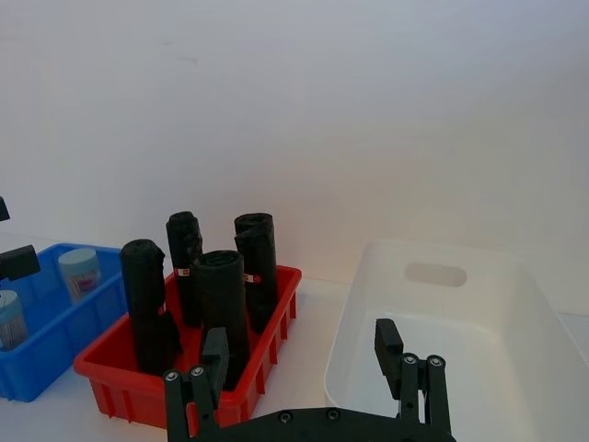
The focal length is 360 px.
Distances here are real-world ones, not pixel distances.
Euclidean the spot at 434,302–the spot at 300,381: 21.9 centimeters.
the spot at 300,381 depth value: 42.0 centimeters.
the spot at 464,288 depth from viewpoint: 48.4 centimeters.
the spot at 464,288 to the spot at 264,300 straight line: 26.7 centimeters.
